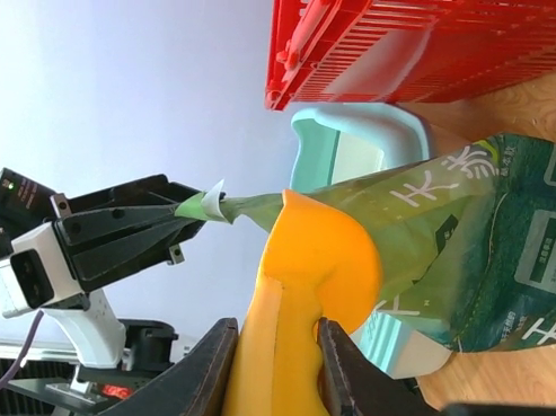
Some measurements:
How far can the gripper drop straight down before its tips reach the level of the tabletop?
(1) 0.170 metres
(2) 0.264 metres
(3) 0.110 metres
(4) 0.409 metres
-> (2)
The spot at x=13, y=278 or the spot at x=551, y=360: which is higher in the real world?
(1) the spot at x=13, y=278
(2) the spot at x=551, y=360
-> (1)
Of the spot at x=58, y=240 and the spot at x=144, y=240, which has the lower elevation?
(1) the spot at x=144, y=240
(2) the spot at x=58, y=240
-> (1)
